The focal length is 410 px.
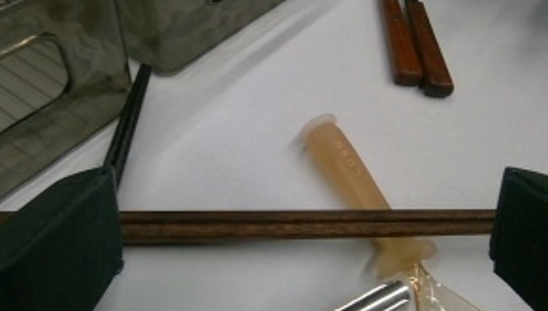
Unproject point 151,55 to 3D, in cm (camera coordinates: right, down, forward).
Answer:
(-6.7, -5.5, 22.3)

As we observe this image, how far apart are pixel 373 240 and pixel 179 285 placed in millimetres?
82

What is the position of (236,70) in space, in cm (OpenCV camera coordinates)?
(-2.2, -5.0, 24.1)

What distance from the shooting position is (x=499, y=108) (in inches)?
9.51

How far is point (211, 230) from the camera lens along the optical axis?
0.519ft

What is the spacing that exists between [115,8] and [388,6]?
0.631 feet

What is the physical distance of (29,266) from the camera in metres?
0.06

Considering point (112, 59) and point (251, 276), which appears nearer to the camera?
point (251, 276)

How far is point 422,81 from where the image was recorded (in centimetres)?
24.2

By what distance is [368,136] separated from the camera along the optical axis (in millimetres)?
216

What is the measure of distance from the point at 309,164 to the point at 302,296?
6.6 cm

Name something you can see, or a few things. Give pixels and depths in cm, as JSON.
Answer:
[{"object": "brown chopstick", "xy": [294, 223], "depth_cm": 16.1}, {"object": "black chopstick", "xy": [127, 123], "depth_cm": 18.6}, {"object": "amber plastic spoon", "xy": [407, 270], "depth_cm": 16.1}]

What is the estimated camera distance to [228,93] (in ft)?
0.75

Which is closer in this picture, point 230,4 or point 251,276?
point 251,276

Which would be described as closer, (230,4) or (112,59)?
(112,59)

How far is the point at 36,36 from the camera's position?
0.480 ft

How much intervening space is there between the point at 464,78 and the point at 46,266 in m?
0.26

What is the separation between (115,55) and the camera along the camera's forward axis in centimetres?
18.3
